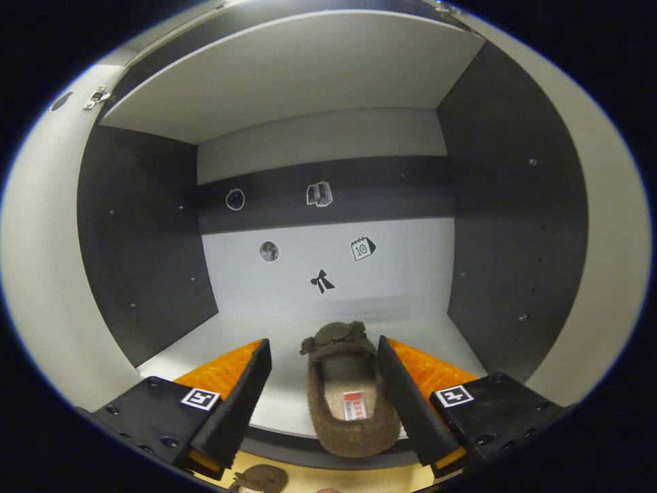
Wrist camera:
The estimated depth of pixel x=426, y=270 from the camera is 35.3 centimeters.
Between pixel x=269, y=98 and pixel x=426, y=270, the distance is 41.8 centimeters.
The distance between the lens and pixel x=269, y=98 is 26.3 centimeters.
The estimated depth of pixel x=208, y=130 from the camera is 32.5 centimeters.
The depth at pixel x=163, y=160 is 29.2 centimeters.
Pixel x=248, y=276 lies at roughly 40.8 centimeters from the camera.
Seen from the camera, pixel x=479, y=343 lies at a depth of 21.4 centimeters.
From pixel x=218, y=157 to pixel x=479, y=343 it is 58.2 centimeters.
